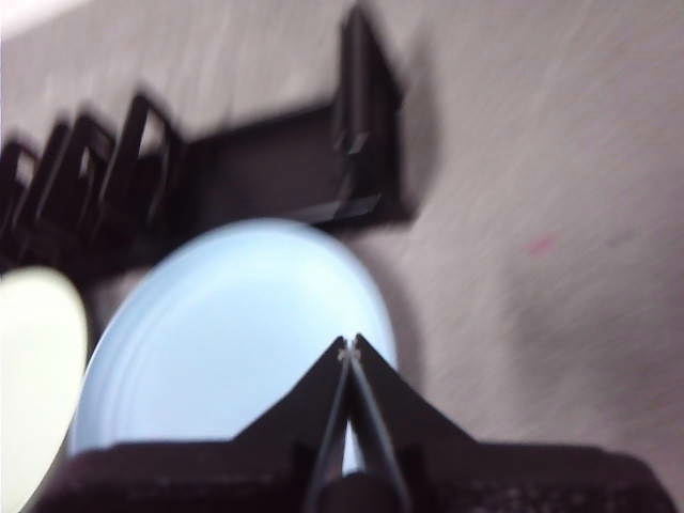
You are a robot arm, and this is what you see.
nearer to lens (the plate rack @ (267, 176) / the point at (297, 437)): the point at (297, 437)
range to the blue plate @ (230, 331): 30.9 centimetres
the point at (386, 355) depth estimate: 25.5 centimetres
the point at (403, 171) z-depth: 31.4 centimetres
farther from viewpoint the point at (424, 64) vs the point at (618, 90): the point at (424, 64)
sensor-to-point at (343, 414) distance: 10.8 centimetres
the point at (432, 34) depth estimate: 36.6 centimetres
